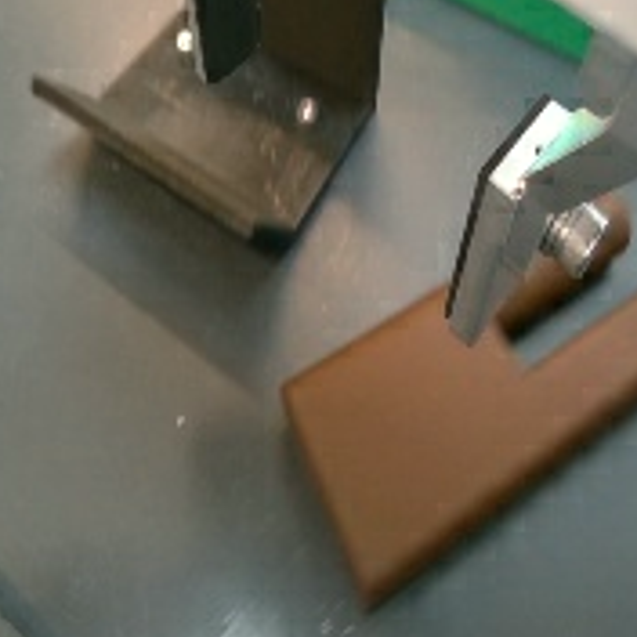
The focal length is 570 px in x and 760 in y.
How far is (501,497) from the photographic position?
184 mm

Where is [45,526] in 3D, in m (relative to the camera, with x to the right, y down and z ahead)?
(-0.096, 0.055, 0.200)

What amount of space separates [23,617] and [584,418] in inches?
7.60

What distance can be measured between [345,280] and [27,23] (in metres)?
0.224

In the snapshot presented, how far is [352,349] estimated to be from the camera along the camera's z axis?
7.97 inches

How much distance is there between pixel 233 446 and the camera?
0.695ft

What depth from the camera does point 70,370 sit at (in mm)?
224

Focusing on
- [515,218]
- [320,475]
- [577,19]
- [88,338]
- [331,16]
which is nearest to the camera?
[515,218]

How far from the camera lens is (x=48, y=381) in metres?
0.222

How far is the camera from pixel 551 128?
10.7cm

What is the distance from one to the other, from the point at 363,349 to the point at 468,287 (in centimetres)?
7.7

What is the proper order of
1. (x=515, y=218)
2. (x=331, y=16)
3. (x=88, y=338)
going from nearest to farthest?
1. (x=515, y=218)
2. (x=88, y=338)
3. (x=331, y=16)

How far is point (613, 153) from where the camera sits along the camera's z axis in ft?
0.296

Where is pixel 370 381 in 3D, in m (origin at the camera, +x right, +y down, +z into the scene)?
(0.018, 0.016, 0.196)

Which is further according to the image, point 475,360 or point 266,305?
point 266,305

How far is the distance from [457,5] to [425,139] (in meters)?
0.086

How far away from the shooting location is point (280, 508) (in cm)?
20.3

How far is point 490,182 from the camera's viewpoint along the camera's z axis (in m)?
0.110

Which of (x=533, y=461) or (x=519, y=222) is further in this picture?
(x=533, y=461)

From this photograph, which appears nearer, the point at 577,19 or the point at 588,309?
the point at 588,309

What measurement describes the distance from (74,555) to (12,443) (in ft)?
0.142

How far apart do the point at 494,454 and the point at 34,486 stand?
0.162 m

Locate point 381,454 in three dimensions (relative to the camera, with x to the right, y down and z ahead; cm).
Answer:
(2.1, 3.3, 18.6)
